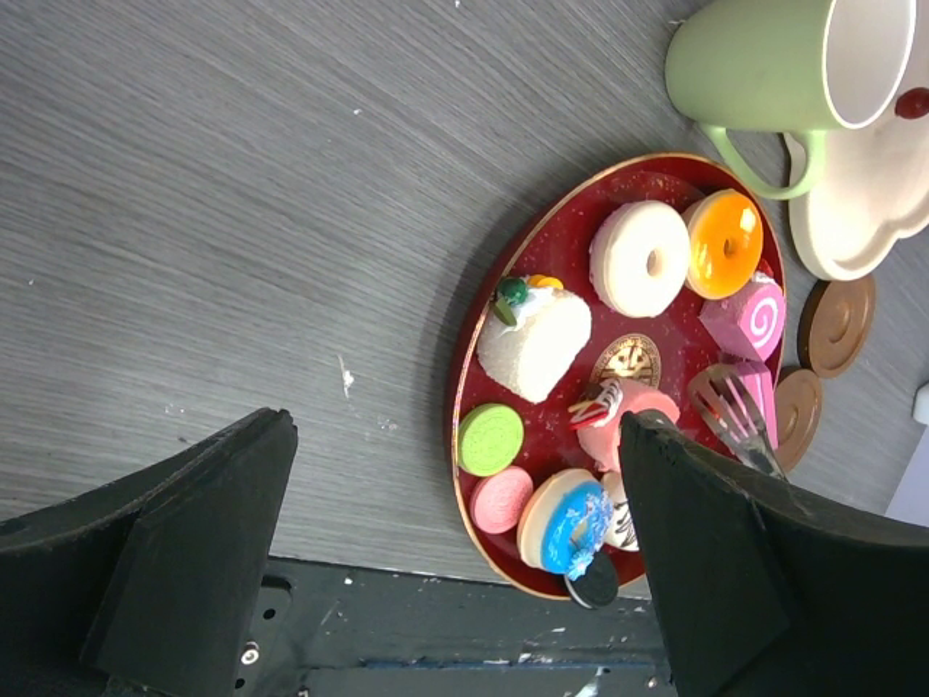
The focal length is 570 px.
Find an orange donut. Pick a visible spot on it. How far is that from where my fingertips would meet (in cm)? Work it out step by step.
Where the fingertips would meet: pixel (453, 421), depth: about 14.9 cm
Orange donut: pixel (723, 221), depth: about 35.7 cm
Forward = object depth - fingertip depth = 35.7 - 14.9 = 20.8 cm
Right of the fingertips: about 16.5 cm
Down from the fingertips: about -10.0 cm
Distance = sqrt(forward^2 + right^2 + down^2) = sqrt(20.8^2 + 16.5^2 + (-10.0)^2) = 28.4 cm
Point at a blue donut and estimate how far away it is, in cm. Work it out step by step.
Position in the image: (569, 551)
Opposite edges: (560, 573), (594, 482)
Apparent size = sqrt((594 - 560)^2 + (573 - 482)^2) = 97 px
Real size: about 6.0 cm
Distance from the camera = focal length * real size / apparent size = 570 * 6.0 / 97 = 35.3 cm
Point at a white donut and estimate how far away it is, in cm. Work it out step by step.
Position in the image: (640, 250)
Opposite edges: (638, 203), (643, 317)
Apparent size = sqrt((643 - 638)^2 + (317 - 203)^2) = 114 px
Real size: about 6.7 cm
Distance from the camera = focal length * real size / apparent size = 570 * 6.7 / 114 = 33.5 cm
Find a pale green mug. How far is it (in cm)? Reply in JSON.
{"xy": [804, 68], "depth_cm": 26.8}
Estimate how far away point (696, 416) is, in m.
0.45
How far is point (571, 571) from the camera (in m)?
0.35
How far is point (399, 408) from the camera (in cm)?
30.6
